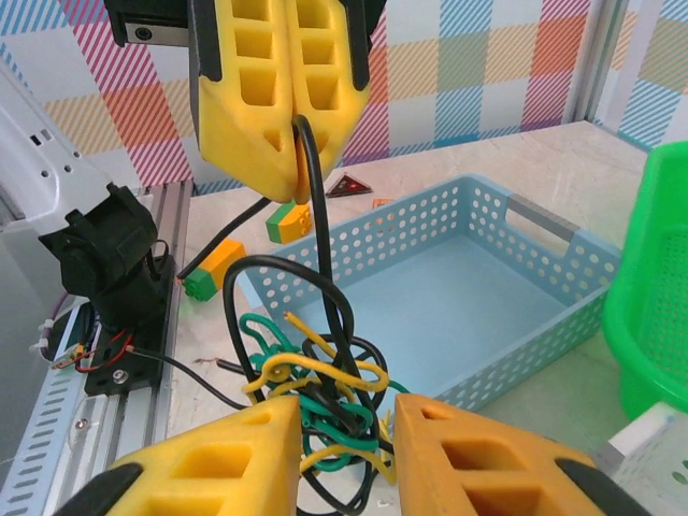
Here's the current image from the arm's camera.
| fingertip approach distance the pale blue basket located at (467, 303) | 12.1 in |
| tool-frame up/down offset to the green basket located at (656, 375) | Down by 4.1 in |
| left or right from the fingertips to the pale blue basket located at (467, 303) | Right |
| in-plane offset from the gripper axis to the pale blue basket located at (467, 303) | Right by 5.1 in and down by 6.4 in |
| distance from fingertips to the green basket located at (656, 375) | 10.0 in |
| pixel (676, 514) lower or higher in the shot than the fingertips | Lower |
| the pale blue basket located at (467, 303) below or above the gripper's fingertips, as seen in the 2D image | Above |
